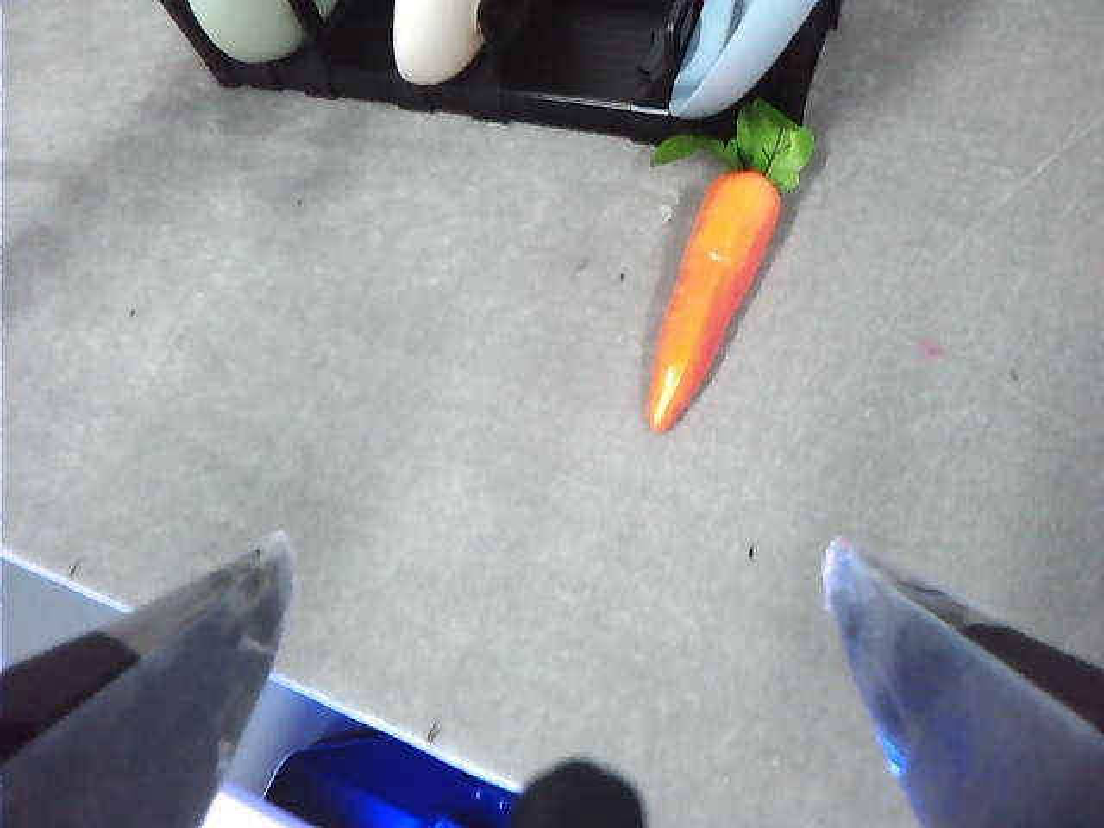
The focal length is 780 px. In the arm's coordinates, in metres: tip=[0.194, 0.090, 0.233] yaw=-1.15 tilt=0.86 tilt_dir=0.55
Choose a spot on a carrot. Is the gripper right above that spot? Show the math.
Carrot: pixel (768, 150)
Spot straight below the gripper: (638, 714)
Offset right in the picture ≈ 0.079 m
Offset up in the picture ≈ 0.269 m
Picture right, in the arm's axes = (cos(yaw), sin(yaw)) = (cos(-1.15), sin(-1.15)) = (0.408, -0.913)
Picture up, in the arm's axes = (-sin(yaw), cos(yaw)) = (0.913, 0.408)
Move = offset right * picture right + offset up * picture up = 0.079 * (0.408, -0.913) + 0.269 * (0.913, 0.408) = (0.278, 0.038) m
Target = tip + move = (0.194, 0.090) + (0.278, 0.038) = (0.472, 0.128) m
Distance to move = sqrt(0.278^2 + 0.038^2) = 0.281 m
Lined up (within 0.02 m)? 0.281 >= 0.02, so no
